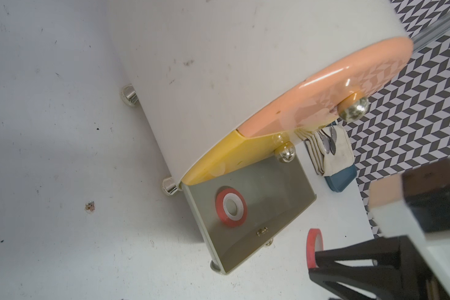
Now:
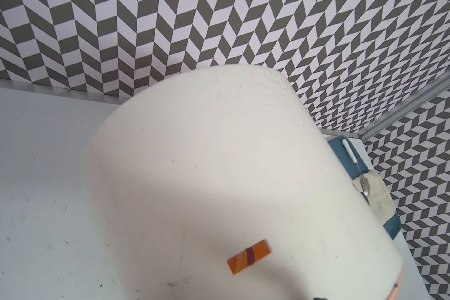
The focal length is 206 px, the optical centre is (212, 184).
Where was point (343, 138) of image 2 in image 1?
hidden
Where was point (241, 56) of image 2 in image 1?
out of view
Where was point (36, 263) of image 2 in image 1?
[23, 81]
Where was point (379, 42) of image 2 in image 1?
out of view
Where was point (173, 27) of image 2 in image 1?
out of view
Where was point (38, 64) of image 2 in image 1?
out of view
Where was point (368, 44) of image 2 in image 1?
out of view
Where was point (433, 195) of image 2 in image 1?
[395, 146]
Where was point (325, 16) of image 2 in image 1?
out of view
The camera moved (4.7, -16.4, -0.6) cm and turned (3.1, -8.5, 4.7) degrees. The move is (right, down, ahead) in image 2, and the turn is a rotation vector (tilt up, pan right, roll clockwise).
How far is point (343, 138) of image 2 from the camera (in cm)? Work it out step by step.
In image 1: hidden, so can't triangulate
Depth by eye: about 63.3 cm
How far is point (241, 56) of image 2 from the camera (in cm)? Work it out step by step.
In image 1: out of view, so can't triangulate
Depth by eye: about 38.2 cm
